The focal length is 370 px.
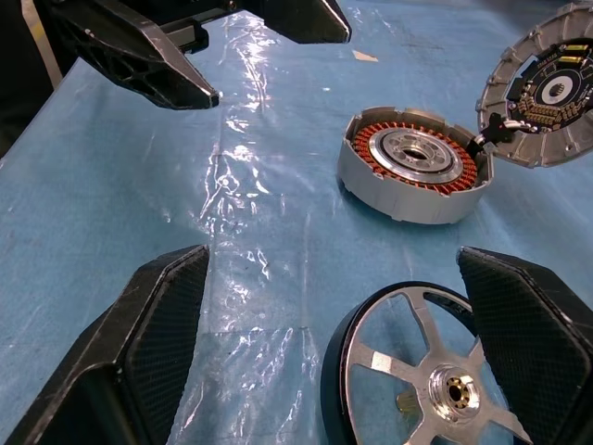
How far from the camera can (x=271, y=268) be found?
7.59 inches

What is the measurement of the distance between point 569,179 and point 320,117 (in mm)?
202

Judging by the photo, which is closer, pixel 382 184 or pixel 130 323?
pixel 130 323

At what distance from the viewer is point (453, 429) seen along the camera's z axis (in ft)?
0.41

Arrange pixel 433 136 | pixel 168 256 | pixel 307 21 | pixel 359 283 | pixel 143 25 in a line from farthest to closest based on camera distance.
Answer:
1. pixel 433 136
2. pixel 359 283
3. pixel 307 21
4. pixel 143 25
5. pixel 168 256

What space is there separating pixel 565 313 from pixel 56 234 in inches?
8.69

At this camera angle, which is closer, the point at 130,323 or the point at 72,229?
the point at 130,323

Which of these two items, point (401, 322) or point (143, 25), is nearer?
point (143, 25)

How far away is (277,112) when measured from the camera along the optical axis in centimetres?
30.1

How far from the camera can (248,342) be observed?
6.46 inches

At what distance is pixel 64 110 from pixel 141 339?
28.6 cm

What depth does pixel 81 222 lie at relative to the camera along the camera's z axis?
0.20m

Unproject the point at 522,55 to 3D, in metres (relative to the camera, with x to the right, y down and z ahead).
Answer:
(0.142, -0.105, 0.223)

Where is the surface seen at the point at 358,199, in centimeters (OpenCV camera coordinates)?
(4.3, -1.6, 23.8)

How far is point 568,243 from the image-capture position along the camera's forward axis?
23.1 cm

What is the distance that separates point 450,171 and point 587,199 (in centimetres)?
13.2

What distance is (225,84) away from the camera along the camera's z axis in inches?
12.80

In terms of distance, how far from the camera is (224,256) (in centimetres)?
19.5

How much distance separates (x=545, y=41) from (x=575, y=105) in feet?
0.16

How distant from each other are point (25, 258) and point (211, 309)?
0.10 meters

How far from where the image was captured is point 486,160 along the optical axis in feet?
0.74

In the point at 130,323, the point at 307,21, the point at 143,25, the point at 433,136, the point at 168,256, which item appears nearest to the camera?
the point at 130,323

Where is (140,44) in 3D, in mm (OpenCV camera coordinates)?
(-48, -57, 114)
